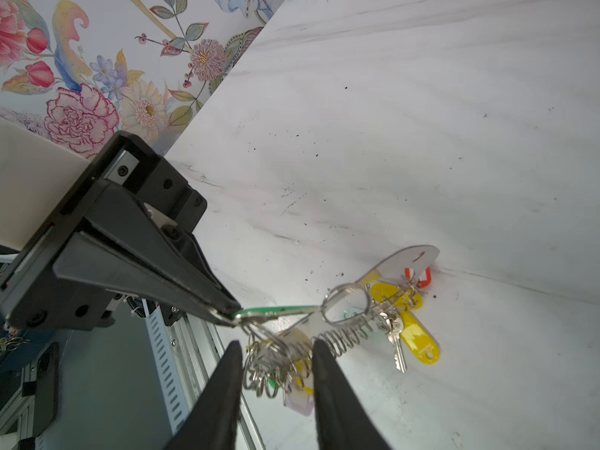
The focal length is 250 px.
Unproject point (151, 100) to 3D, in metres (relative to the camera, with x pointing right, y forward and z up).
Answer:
(-0.351, 0.546, 0.274)

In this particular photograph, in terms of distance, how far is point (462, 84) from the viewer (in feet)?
1.040

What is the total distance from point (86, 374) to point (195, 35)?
70.7cm

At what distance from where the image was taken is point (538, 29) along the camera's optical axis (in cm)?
29.8

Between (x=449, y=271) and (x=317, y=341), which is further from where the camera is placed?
(x=449, y=271)

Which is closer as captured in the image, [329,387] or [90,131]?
[329,387]

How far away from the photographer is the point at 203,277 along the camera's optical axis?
10.9 centimetres

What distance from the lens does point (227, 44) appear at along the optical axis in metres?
0.575

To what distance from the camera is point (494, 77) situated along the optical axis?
304 millimetres

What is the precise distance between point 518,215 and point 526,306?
7.8 centimetres

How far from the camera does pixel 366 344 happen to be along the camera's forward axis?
11.11 inches

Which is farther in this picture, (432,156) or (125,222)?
(432,156)

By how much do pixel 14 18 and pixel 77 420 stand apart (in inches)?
26.37

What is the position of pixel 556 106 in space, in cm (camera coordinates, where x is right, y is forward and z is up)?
(25.0, 27.2, 11.0)

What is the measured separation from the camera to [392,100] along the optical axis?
352mm

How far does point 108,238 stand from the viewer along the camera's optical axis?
0.111 meters

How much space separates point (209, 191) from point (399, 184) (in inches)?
12.93

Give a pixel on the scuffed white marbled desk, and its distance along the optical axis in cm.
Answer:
(430, 136), 31.6 cm
